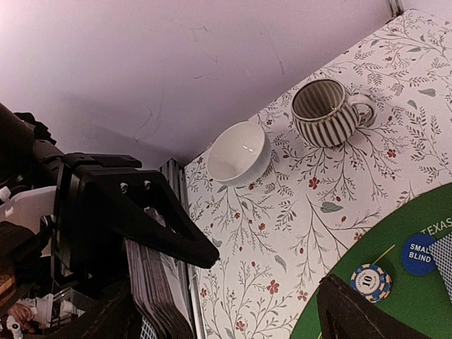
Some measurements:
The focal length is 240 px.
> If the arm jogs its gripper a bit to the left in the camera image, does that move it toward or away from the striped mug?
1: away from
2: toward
1
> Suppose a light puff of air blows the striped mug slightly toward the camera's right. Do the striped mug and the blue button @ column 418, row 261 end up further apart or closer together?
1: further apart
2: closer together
2
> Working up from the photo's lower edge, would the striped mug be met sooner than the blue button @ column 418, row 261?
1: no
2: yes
1
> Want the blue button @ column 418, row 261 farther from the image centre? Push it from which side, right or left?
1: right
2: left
2
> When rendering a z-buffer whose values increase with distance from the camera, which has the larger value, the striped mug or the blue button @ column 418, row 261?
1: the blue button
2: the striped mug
2
